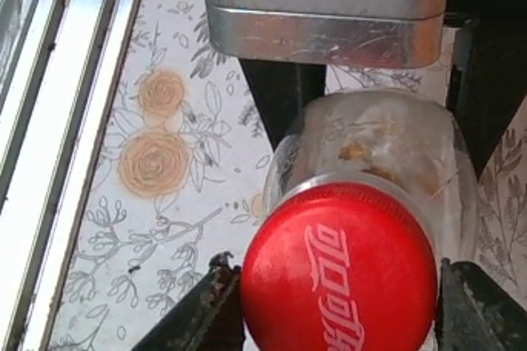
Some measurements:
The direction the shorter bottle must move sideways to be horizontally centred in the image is left.
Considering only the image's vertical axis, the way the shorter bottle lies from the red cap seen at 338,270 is up.
